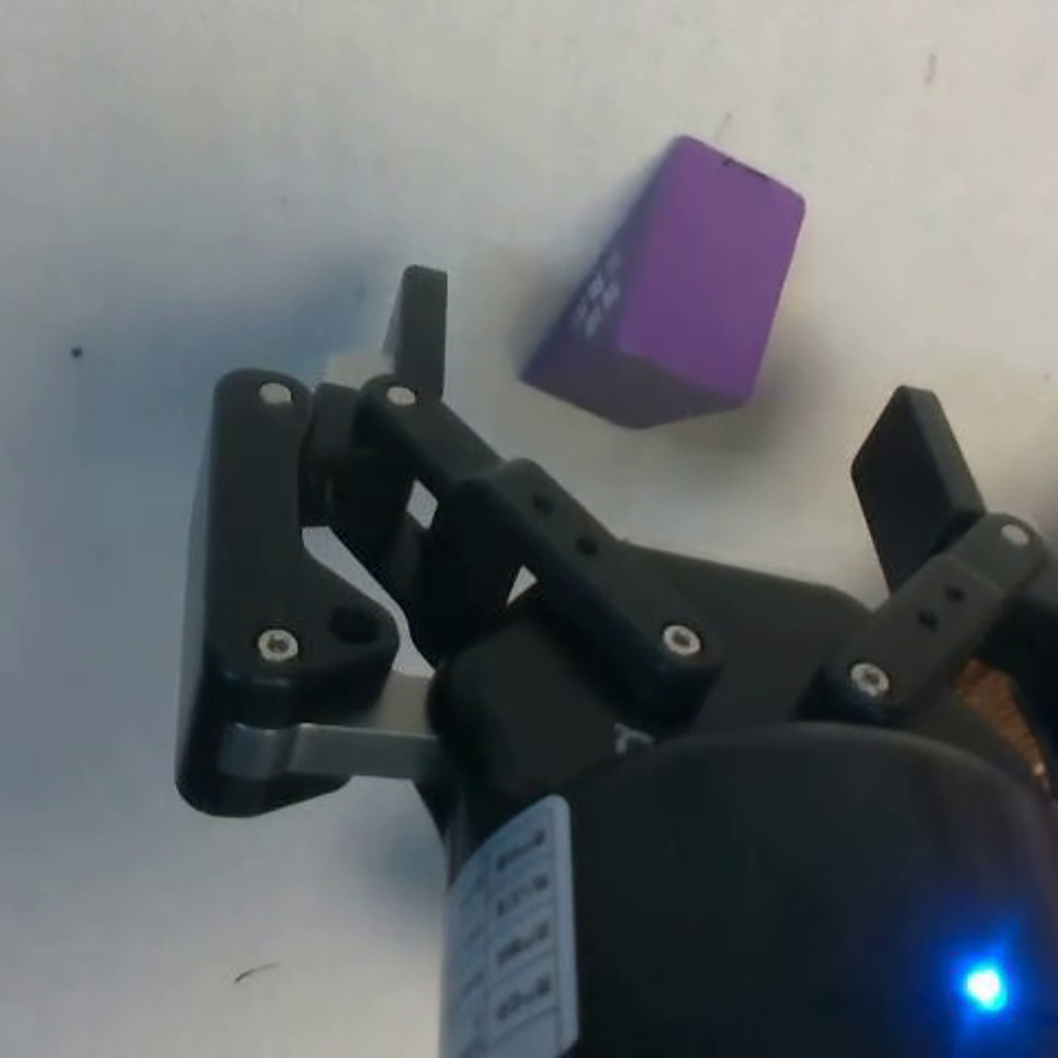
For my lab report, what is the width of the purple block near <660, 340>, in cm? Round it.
3 cm
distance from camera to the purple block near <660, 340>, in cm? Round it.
24 cm
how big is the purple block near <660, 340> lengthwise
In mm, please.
56 mm
